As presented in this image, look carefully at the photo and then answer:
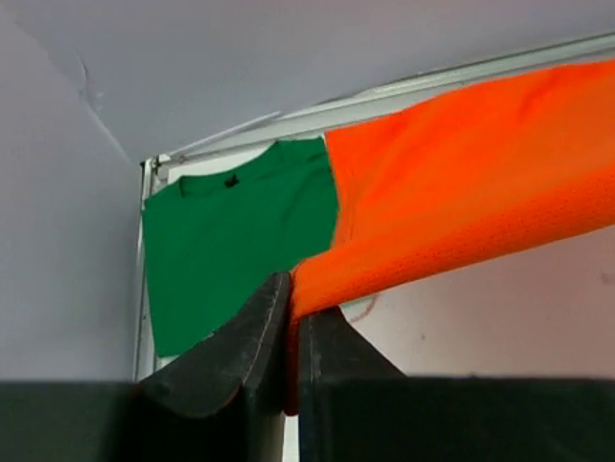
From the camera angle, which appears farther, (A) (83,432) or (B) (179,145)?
(B) (179,145)

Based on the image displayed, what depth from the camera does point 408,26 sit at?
632mm

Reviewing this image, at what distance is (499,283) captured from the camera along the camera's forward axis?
1.879 ft

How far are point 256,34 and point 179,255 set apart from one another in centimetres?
26.5

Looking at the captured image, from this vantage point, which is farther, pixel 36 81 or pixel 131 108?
pixel 131 108

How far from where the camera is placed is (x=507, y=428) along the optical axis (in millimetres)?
32

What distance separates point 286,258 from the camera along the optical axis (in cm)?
62.1

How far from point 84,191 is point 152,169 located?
0.151m

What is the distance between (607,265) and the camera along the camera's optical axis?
55.4cm

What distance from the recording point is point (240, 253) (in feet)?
2.098

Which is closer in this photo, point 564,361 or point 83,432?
point 83,432

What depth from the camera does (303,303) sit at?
119 mm

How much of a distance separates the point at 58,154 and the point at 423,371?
17.55 inches

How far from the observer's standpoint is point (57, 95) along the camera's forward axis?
24.25 inches

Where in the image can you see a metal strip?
(438, 81)

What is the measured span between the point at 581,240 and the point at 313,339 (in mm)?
555

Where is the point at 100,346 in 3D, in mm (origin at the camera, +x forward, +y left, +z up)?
(608, 225, -125)

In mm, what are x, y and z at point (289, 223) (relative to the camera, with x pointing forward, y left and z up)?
(639, 21, 8)
